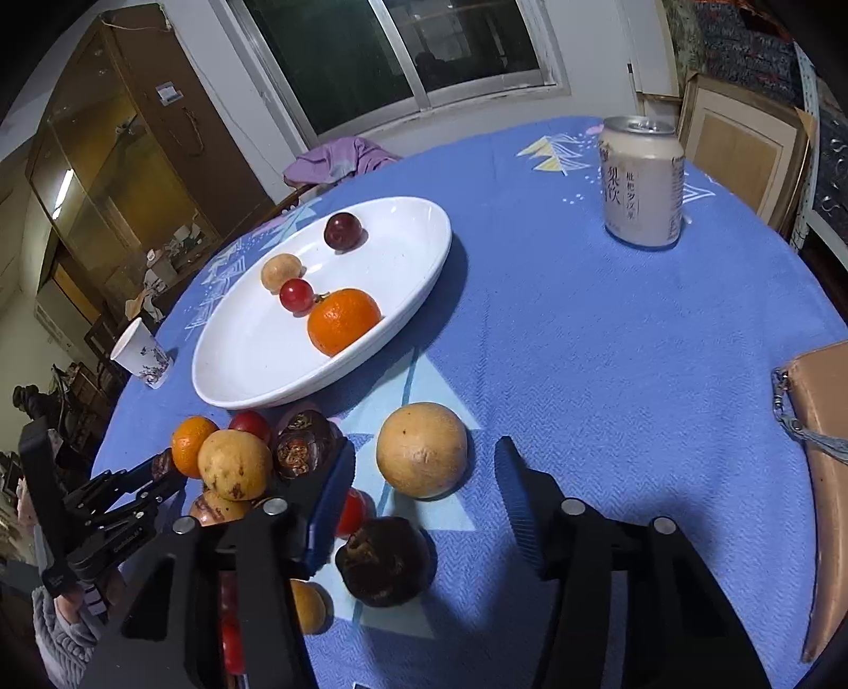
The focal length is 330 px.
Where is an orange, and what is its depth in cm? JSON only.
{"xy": [343, 317], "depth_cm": 18.1}
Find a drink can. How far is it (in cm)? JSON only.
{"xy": [640, 149], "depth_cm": 13.7}
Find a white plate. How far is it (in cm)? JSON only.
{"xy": [254, 355], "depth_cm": 26.2}
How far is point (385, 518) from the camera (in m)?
0.126
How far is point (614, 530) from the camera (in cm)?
6.6
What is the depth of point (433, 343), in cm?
20.5
